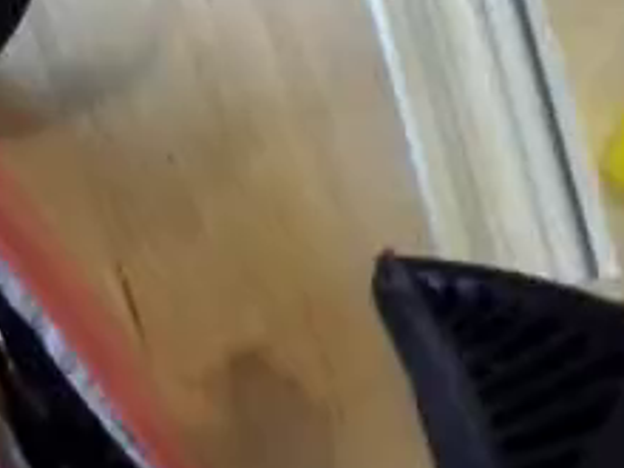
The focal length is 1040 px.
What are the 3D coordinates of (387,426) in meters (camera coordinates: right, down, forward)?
(0.028, 0.075, 0.419)

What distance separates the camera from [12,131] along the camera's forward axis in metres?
0.381

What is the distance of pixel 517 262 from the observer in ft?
1.378

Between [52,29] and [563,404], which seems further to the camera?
[52,29]

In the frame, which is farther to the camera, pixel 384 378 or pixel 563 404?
pixel 384 378

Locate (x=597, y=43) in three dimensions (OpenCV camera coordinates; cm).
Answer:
(10.3, -7.1, 40.5)

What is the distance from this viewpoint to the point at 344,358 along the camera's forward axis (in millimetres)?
416

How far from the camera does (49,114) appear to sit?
387 mm

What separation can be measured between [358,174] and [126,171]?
0.313 ft

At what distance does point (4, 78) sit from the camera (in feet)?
1.255

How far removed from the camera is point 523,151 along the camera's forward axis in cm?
41.7

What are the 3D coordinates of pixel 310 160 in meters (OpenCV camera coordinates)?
(-0.001, -0.030, 0.422)

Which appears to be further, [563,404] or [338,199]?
[338,199]

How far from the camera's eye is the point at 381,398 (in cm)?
41.9

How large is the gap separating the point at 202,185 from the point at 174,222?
0.019 m

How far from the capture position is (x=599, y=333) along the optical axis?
158mm

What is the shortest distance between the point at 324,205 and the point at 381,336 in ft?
0.184

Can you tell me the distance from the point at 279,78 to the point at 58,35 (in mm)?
91

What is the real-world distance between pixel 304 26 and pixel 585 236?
0.444 feet

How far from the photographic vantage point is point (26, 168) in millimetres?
381
